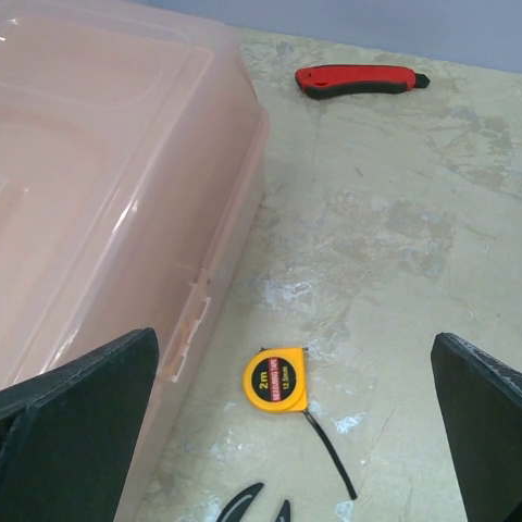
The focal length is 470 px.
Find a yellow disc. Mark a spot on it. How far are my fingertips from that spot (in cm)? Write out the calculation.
Where the fingertips would meet: pixel (293, 341), depth ≈ 14.8 cm
Yellow disc: pixel (274, 374), depth ≈ 41.8 cm
Ahead = object depth - fingertip depth = 41.8 - 14.8 = 27.0 cm
Right of the fingertips ≈ -3.0 cm
Down from the fingertips ≈ 7.5 cm
Distance = √(ahead² + right² + down²) = √(27.0² + (-3.0)² + 7.5²) = 28.2 cm
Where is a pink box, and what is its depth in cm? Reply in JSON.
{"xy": [56, 171], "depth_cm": 27.8}
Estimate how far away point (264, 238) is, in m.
0.49
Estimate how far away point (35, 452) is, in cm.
8.3
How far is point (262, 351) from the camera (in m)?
0.44
